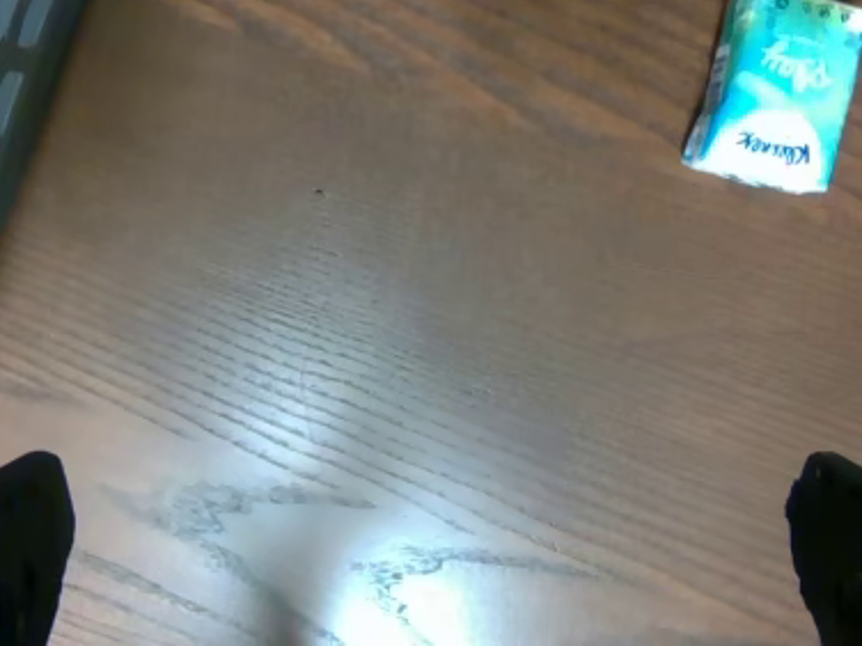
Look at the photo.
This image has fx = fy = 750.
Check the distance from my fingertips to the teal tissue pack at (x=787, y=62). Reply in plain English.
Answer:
The distance separating the teal tissue pack at (x=787, y=62) from the fingertips is 253 mm.
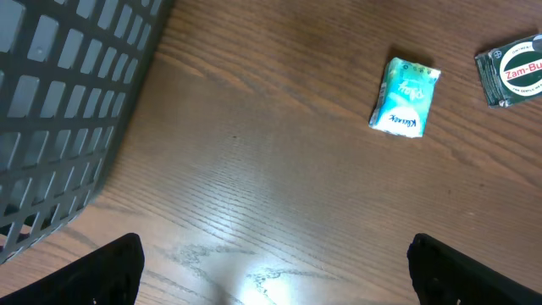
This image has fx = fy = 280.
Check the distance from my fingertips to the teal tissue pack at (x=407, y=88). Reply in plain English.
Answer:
The distance separating the teal tissue pack at (x=407, y=88) from the fingertips is 253 mm.
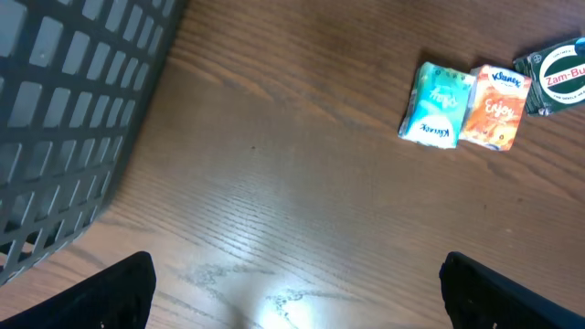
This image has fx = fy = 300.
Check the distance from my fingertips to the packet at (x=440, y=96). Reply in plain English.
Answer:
The distance separating the packet at (x=440, y=96) from the fingertips is 253 mm.
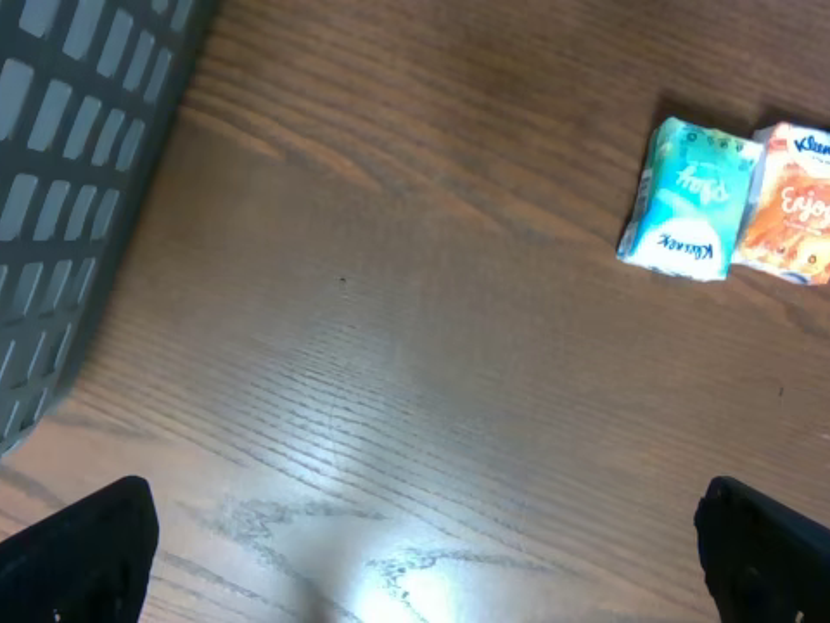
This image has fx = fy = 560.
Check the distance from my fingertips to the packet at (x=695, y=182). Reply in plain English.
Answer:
The distance separating the packet at (x=695, y=182) from the fingertips is 253 mm.
